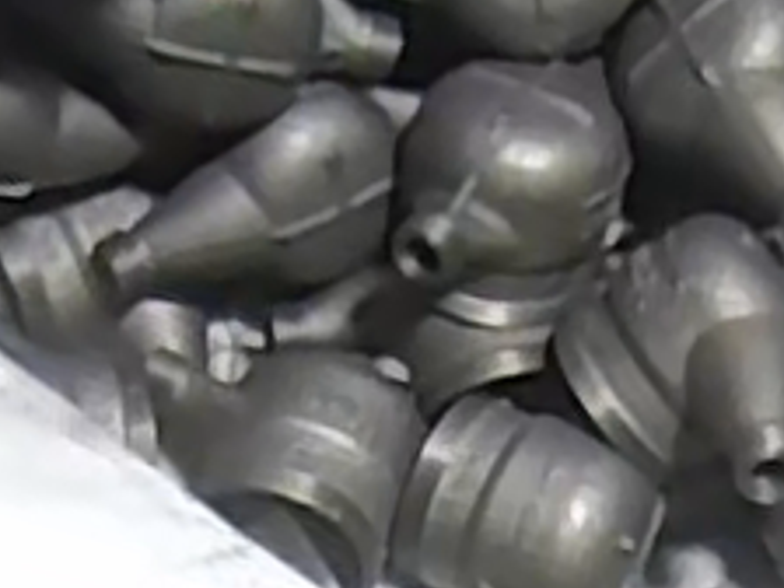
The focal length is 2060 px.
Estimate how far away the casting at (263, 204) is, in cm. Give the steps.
Edge pixels: (126, 299), (384, 110)
True size ≈ 12.3 cm
Apparent size = √((384 - 126)² + (299 - 110)²) = 320 px
Depth = focal length · true size / apparent size = 2060 · 12.3 / 320 = 79.2 cm
